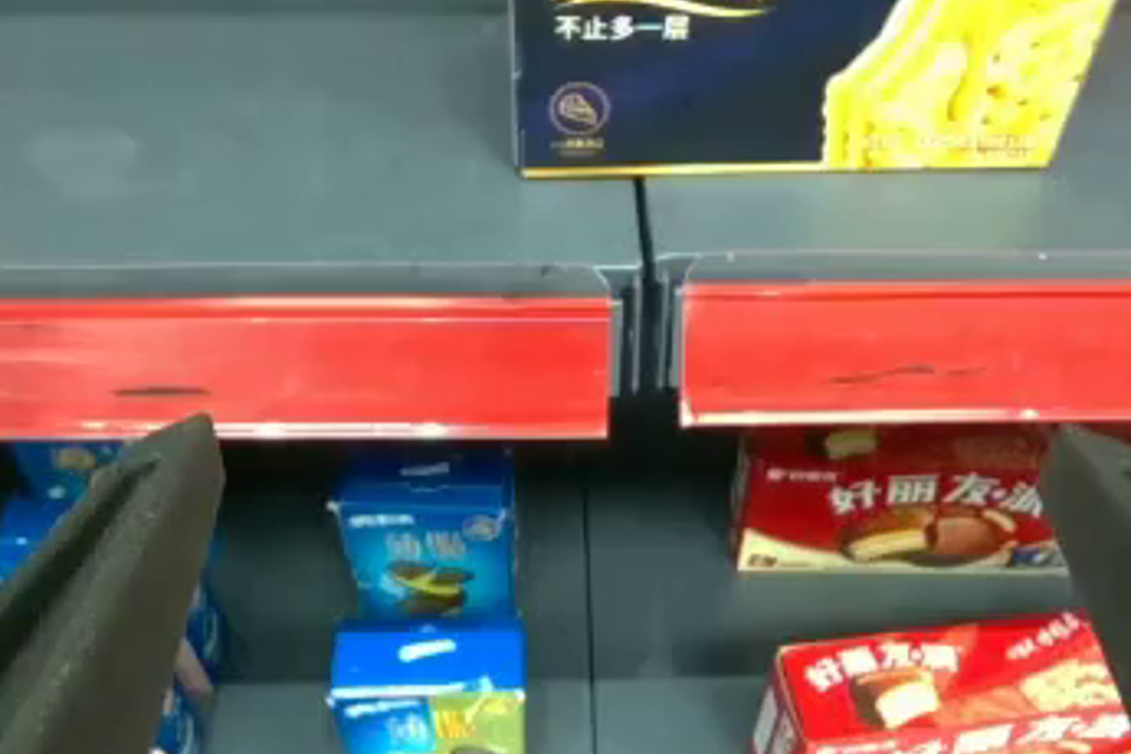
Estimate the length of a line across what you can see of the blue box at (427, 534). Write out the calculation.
Physical size ≈ 9.7 cm
Endpoints: (342, 534), (513, 534)
Apparent size = 513 - 342 = 171 px
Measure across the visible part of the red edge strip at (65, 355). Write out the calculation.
Physical size ≈ 4.0 cm
Endpoints: (65, 299), (65, 434)
Apparent size = 434 - 299 = 135 px
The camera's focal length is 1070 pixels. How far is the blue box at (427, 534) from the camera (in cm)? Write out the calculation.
Depth = focal length × physical size / apparent size = 1070 × 9.7 / 171 = 60.7 cm
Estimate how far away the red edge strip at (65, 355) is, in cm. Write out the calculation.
Depth = focal length × physical size / apparent size = 1070 × 4.0 / 135 = 31.7 cm
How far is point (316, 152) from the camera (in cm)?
32.6
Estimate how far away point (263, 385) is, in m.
0.297
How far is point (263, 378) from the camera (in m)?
0.296
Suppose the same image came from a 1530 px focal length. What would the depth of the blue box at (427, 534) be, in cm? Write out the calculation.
Depth = focal length × physical size / apparent size = 1530 × 9.7 / 171 = 86.8 cm
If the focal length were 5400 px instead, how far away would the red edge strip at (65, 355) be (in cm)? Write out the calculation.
Depth = focal length × physical size / apparent size = 5400 × 4.0 / 135 = 160.0 cm
